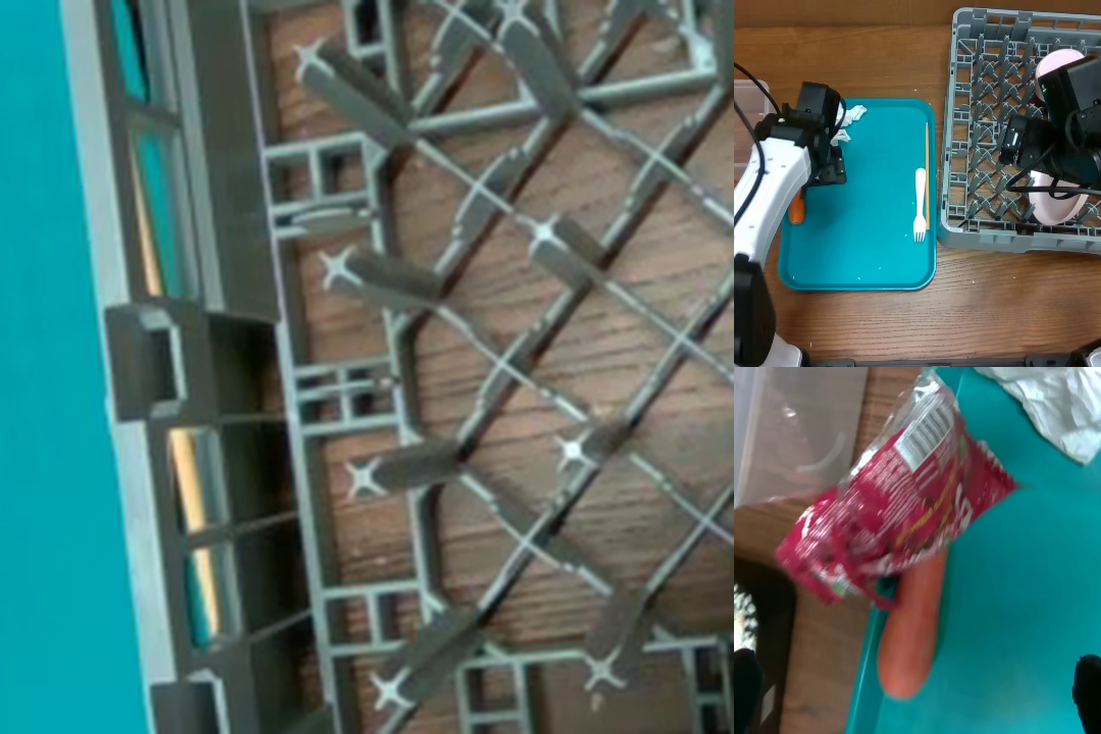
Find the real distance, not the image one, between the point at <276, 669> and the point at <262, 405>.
About 8.1 centimeters.
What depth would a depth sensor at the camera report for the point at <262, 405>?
About 36.1 centimeters.
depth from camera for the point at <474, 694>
About 35.6 centimeters.
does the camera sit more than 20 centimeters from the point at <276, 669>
Yes.
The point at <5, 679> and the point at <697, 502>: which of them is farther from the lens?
The point at <5, 679>.
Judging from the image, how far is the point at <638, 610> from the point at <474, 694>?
About 6.1 centimeters.
